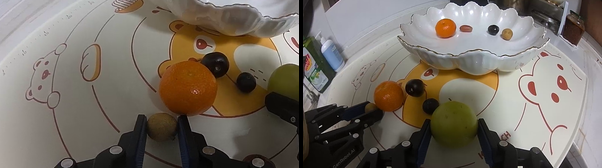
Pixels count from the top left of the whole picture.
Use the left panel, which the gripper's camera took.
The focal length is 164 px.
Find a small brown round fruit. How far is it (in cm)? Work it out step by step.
Position in the image: (161, 130)
Edge pixels: (161, 112), (161, 141)
Apparent size = 141 − 112 = 29 px
Real size ≈ 2.1 cm
Depth = focal length × real size / apparent size = 164 × 2.1 / 29 = 11.9 cm
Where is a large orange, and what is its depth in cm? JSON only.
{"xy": [188, 87], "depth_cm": 11.3}
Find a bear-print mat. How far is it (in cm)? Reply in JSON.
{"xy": [57, 110], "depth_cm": 13.8}
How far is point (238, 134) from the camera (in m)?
0.126
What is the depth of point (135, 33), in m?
0.200
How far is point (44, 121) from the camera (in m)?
0.131
